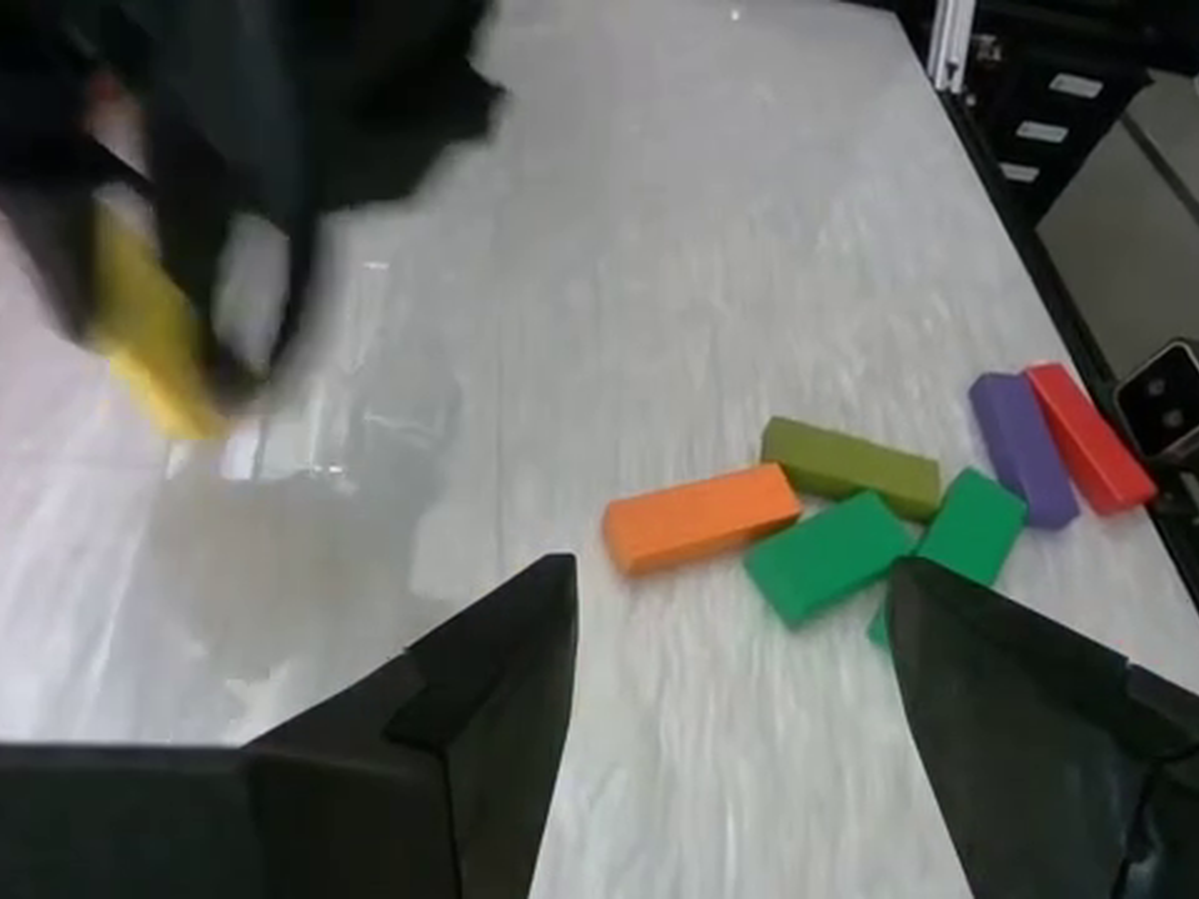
An arrow drawn on the photo from the green cube at (x=975, y=528) to the orange bar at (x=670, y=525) points which way horizontally, left or right? -> left
Which side of the orange bar, right or left, should a spoon go if it must sit between the orange bar and the green cube at (x=975, y=528) in the picture? -> right
